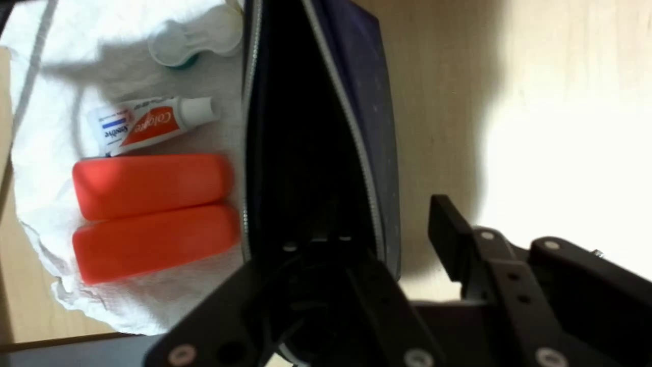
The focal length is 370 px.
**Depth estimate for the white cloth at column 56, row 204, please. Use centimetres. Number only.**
26.9

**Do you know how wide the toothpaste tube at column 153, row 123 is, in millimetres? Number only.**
32

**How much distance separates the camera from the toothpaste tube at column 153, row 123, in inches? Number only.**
9.8

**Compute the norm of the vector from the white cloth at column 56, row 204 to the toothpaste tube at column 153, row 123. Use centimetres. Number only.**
9.8

